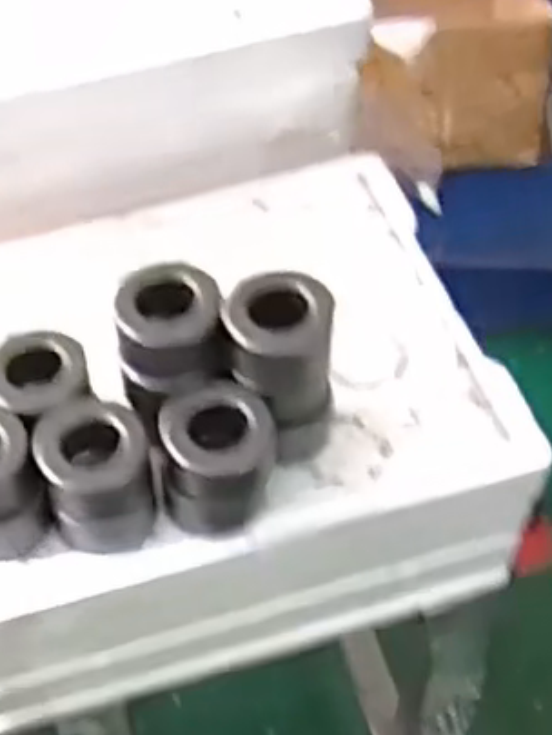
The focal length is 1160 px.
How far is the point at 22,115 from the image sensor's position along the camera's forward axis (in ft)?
2.614

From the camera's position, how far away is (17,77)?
2.609ft

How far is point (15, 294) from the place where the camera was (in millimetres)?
768

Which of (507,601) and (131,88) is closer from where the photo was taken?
(131,88)

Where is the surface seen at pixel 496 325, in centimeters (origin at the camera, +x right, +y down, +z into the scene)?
(30.7, -5.7, 167.5)

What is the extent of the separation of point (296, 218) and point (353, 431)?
180 millimetres

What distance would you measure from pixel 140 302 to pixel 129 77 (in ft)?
0.750

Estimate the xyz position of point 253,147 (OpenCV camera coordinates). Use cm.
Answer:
(-1.8, -16.1, 86.3)

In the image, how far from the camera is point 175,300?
0.642m

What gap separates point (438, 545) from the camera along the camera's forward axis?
0.738 m

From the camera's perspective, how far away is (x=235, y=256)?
2.584 ft

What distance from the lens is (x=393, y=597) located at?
0.759 meters

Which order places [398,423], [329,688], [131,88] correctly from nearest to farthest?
[398,423] < [131,88] < [329,688]

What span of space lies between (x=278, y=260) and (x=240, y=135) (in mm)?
114

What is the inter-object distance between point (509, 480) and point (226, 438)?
0.184 meters

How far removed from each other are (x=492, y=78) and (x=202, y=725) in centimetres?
89.2

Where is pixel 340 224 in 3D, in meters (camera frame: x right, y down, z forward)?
(0.044, -0.099, 0.824)

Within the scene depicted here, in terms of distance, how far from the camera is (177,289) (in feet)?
2.104

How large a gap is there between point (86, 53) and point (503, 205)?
35.24 inches

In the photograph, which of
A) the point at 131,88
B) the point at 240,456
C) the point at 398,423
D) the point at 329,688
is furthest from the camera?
the point at 329,688

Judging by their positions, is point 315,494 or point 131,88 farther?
point 131,88

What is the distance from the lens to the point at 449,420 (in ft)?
2.385

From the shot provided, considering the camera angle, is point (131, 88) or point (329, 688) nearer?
point (131, 88)
